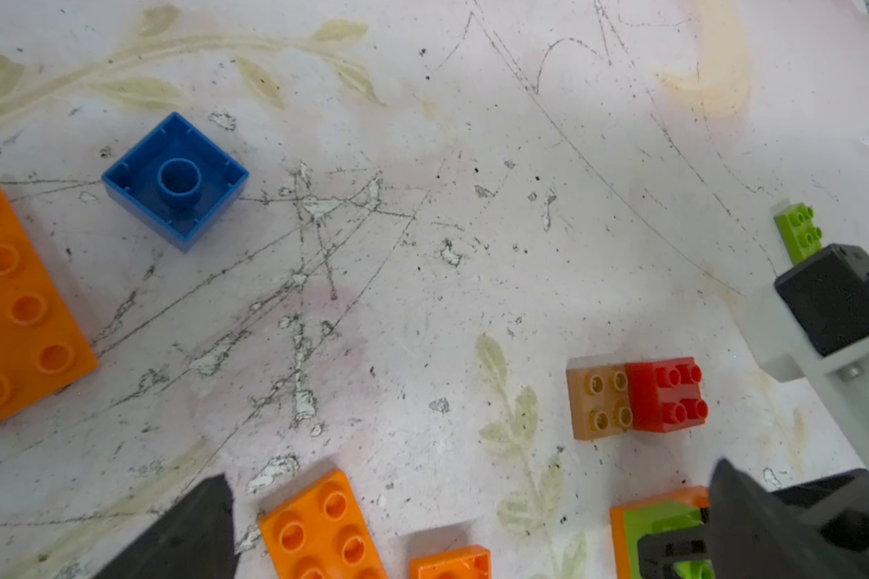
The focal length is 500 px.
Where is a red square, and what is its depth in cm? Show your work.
Position in the image: (664, 384)
Edge pixels: (630, 400), (699, 390)
Apparent span = √((699 − 630)² + (400 − 390)²) = 70 px
Actual span ≈ 3.6 cm
Depth = focal length × actual span / apparent span = 500 × 3.6 / 70 = 25.7 cm
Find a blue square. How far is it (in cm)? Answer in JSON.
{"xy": [175, 181], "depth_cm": 17.4}
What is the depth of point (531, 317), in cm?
25.4
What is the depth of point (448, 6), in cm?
27.6
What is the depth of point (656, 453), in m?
0.273
